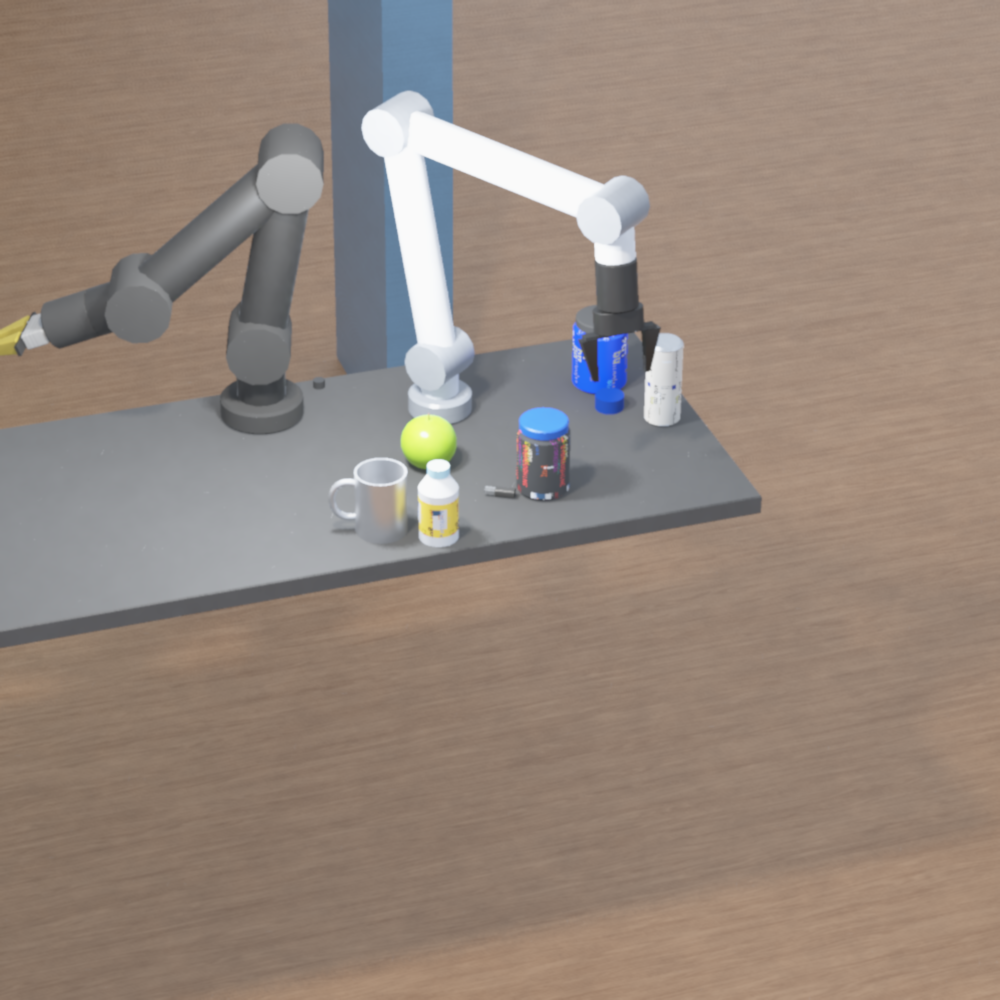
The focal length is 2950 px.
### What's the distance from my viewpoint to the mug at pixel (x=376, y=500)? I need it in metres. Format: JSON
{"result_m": 4.07}

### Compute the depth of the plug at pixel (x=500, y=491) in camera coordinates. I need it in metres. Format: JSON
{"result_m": 4.21}

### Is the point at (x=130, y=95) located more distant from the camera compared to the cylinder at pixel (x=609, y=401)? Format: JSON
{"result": true}

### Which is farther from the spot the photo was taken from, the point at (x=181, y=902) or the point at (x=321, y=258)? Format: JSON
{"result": "point at (x=321, y=258)"}

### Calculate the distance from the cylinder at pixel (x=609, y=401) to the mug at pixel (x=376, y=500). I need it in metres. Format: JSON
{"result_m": 0.49}

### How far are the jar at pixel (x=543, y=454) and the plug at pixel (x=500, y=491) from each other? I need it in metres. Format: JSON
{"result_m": 0.09}

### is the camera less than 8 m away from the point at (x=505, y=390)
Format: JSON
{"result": true}

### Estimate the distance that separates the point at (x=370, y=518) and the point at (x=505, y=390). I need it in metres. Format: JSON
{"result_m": 0.47}

